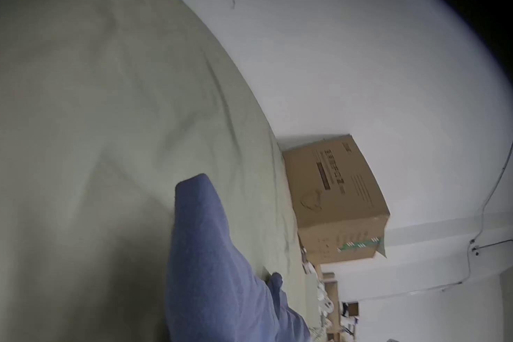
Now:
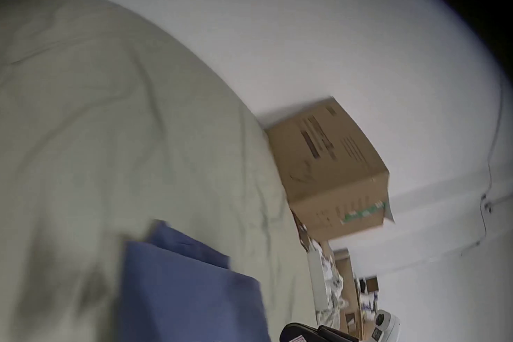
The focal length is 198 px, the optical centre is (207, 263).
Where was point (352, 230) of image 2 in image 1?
[346, 258]
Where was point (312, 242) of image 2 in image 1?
[308, 264]
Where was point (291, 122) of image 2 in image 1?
[307, 150]
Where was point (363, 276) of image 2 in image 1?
[346, 301]
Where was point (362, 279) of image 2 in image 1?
[345, 303]
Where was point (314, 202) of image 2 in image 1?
[319, 230]
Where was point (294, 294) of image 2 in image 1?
[297, 311]
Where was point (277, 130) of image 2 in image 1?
[293, 156]
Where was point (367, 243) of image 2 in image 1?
[353, 270]
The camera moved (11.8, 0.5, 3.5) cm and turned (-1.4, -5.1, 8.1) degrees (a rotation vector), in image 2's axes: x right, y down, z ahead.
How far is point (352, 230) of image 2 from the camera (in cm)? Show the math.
In image 1: (346, 258)
Lens distortion: too large to triangulate
Depth by eye ≈ 96.1 cm
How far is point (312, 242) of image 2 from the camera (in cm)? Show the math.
In image 1: (308, 264)
Lens distortion: too large to triangulate
Depth by eye ≈ 109.5 cm
